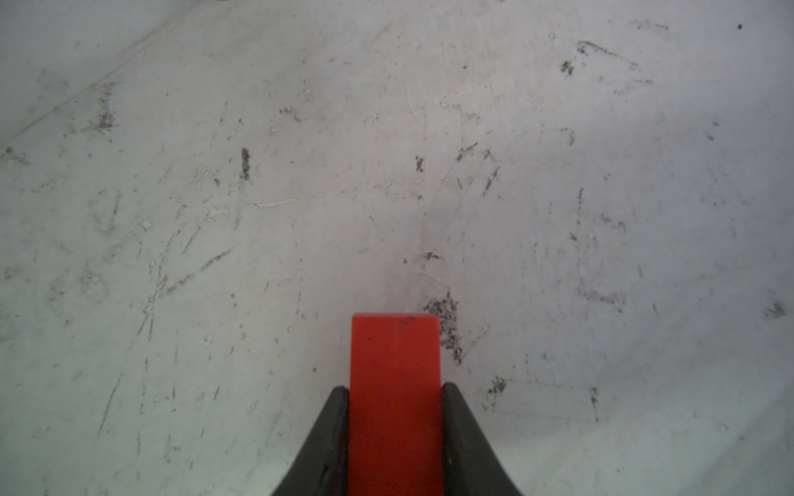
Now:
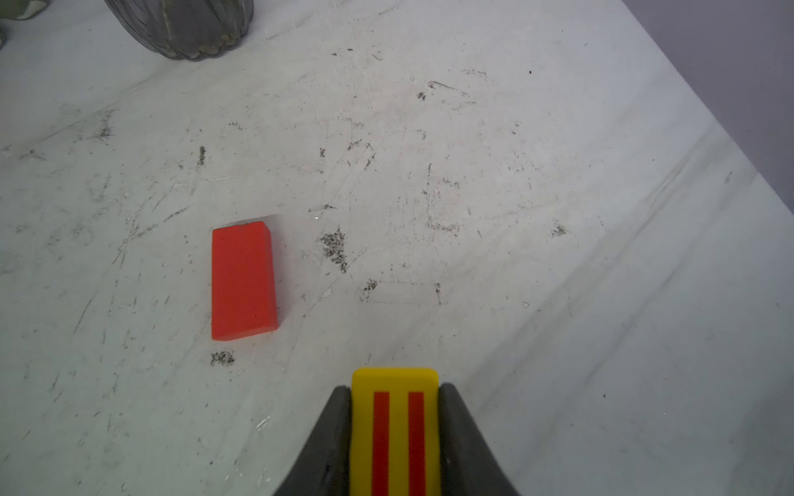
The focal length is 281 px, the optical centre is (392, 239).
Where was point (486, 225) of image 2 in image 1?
[665, 296]
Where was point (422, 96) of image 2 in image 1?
[568, 67]
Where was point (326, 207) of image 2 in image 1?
[429, 257]
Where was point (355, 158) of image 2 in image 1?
[469, 176]
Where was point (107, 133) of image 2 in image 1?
[108, 122]
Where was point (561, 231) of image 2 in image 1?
[779, 310]
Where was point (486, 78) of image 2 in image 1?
[668, 37]
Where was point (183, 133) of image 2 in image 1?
[216, 125]
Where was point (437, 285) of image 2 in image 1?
[593, 391]
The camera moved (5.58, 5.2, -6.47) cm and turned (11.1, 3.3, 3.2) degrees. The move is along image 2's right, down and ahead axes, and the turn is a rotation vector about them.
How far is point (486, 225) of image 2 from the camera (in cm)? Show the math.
In image 1: (665, 296)
Lens distortion: small
With the camera's turn undone = (665, 296) rotated by (-11.1, -3.3, -3.2) degrees = (653, 336)
Parallax in x = 653 − 486 = 167 px
Pixels from centre = 653 − 392 = 261 px
Depth = (focal length × move right − pixels from centre × move ahead) ÷ parallax = (281 × 5.58 − 261 × (-6.47)) ÷ 167 = (1567.98 − (-1688.67)) ÷ 167 = 3256.65 ÷ 167 = 19.5 cm
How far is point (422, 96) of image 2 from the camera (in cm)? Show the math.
In image 1: (568, 67)
Lens distortion: small, but non-square pixels can throw off triangulation
Estimated depth ≈ 23.3 cm
